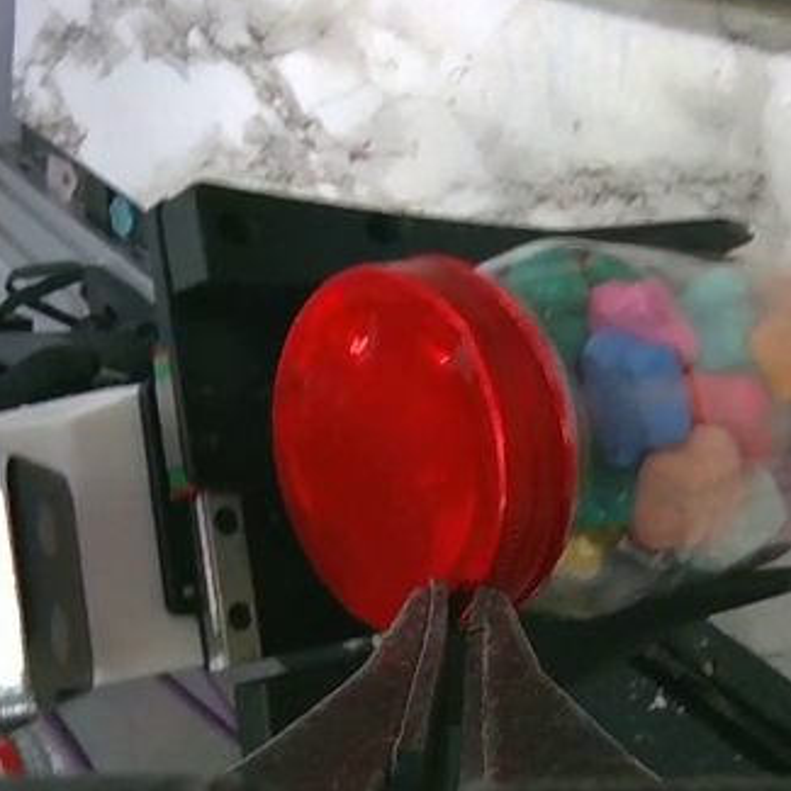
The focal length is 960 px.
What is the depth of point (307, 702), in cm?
18.6
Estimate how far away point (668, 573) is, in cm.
18.5
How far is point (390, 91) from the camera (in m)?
0.341
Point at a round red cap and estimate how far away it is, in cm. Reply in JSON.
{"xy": [414, 446], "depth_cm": 15.4}
